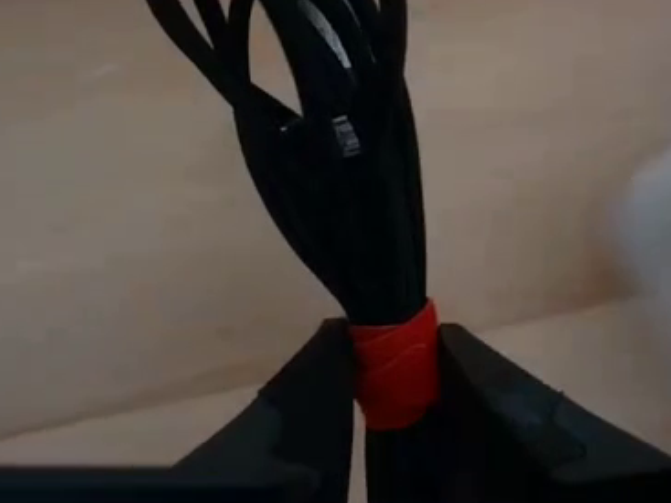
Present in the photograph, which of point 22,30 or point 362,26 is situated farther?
point 22,30

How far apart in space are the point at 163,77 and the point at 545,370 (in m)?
0.16

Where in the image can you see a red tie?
(395, 370)

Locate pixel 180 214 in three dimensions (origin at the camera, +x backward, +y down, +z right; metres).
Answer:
(-0.192, -0.012, -0.050)

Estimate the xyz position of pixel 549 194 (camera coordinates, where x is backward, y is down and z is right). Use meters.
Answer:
(-0.205, -0.020, 0.075)

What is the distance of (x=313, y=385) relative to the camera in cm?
7.8

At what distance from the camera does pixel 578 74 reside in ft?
0.67

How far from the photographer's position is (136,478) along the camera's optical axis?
0.04m

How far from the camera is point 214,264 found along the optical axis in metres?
0.20

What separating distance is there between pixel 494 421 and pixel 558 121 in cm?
16.0

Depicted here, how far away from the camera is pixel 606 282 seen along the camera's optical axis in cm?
20.8

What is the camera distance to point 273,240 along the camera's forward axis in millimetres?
196

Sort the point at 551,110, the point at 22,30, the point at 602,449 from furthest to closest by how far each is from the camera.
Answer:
1. the point at 551,110
2. the point at 22,30
3. the point at 602,449

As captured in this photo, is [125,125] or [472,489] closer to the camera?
[472,489]

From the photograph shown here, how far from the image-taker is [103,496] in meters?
0.03

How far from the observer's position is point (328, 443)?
0.220 ft

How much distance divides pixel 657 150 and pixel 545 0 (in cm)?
6.6

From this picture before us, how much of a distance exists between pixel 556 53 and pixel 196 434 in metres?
0.18
